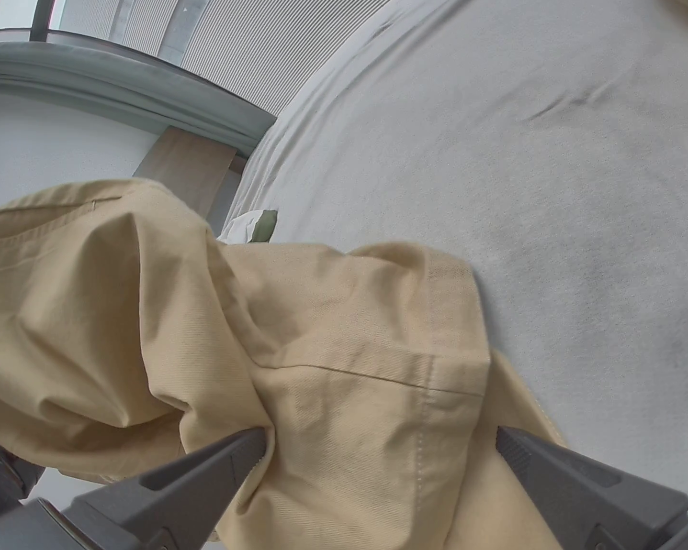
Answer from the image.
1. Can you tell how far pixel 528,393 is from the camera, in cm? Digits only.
7.2
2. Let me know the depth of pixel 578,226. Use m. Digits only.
0.074
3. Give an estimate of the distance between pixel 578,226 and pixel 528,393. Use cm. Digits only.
7.1
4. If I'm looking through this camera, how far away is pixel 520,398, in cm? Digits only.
7.2
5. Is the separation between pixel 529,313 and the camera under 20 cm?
Yes.
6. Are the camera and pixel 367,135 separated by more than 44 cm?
No.
